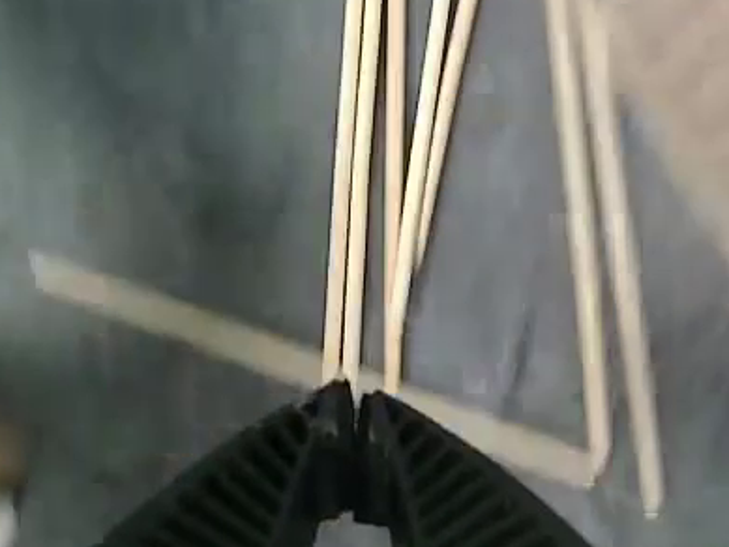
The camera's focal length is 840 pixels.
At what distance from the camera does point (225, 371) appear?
28.3 centimetres.
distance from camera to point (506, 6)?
28.5 centimetres.
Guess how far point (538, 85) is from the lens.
28.3 centimetres.
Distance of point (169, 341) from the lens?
28.4 centimetres.
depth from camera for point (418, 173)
27.9 centimetres.
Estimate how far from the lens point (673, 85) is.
25.3 centimetres.
